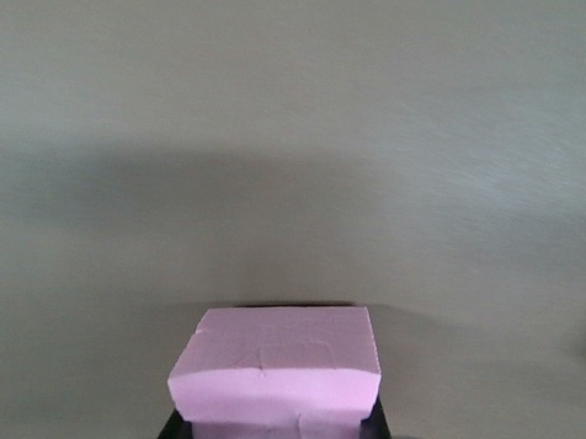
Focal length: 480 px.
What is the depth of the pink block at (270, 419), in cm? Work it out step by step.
Physical size ≈ 4.9 cm
Endpoints: (188, 419), (360, 419)
Size in the image = 360 − 188 = 172 px
Depth = focal length × physical size ÷ size in the image = 480 × 4.9 ÷ 172 = 13.7 cm
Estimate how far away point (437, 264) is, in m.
0.196
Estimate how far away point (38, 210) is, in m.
0.196
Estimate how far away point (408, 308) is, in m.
0.198
